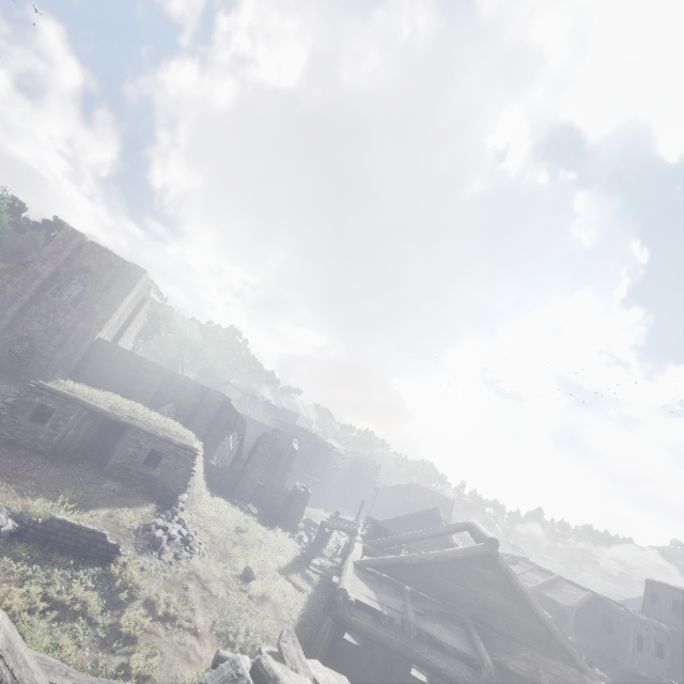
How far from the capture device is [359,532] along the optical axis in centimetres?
2020

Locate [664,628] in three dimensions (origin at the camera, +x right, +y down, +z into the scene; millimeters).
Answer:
(22539, 20072, 23922)

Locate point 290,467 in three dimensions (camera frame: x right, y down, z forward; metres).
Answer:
(-5.37, 13.00, 35.41)

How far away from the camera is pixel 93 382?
2420 cm

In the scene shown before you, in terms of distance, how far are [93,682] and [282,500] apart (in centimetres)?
2463

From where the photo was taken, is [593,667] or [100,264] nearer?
[593,667]

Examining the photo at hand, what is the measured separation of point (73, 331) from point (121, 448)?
12161 mm

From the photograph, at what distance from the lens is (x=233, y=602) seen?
1299cm

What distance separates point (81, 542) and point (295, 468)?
3907 cm

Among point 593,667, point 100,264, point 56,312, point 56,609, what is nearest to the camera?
point 56,609

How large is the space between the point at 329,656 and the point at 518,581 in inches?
278

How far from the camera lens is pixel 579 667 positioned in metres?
11.3

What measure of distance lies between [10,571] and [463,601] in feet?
47.3

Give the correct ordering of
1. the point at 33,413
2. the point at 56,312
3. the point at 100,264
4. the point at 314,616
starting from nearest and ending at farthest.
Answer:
the point at 314,616, the point at 33,413, the point at 56,312, the point at 100,264

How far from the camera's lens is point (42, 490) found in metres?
13.8

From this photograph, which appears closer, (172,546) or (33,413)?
(172,546)

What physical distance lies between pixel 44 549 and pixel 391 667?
39.4ft

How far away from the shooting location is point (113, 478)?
54.8 feet

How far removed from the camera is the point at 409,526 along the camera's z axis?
25406 mm

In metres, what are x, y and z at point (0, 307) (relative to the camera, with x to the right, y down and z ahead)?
(-22.56, -2.29, 22.59)

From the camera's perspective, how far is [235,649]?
11.0 meters

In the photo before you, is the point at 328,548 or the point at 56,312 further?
the point at 328,548

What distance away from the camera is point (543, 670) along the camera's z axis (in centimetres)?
1121
